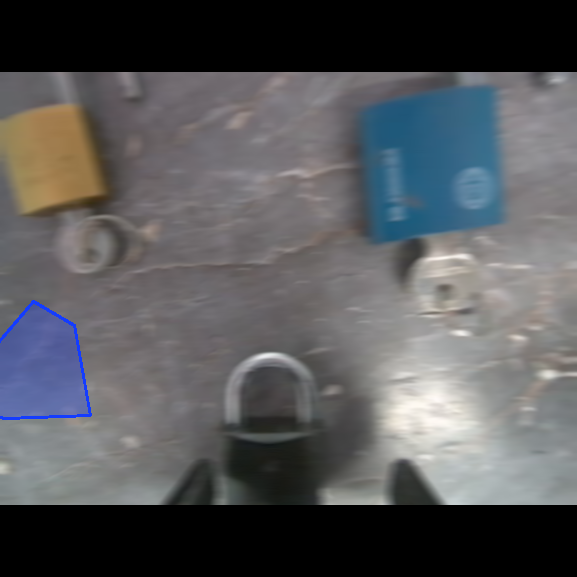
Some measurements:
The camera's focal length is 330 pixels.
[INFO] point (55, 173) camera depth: 3.7 inches.
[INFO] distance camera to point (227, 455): 4.0 inches.
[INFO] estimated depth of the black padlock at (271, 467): 3.8 inches.
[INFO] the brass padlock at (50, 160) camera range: 3.7 inches.
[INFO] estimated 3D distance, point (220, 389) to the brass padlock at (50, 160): 3.2 inches.
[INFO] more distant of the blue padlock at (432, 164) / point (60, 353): Point (60, 353).
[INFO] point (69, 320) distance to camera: 4.3 inches.
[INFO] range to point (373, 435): 4.3 inches.
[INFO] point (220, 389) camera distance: 4.3 inches.
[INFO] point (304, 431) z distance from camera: 3.9 inches.
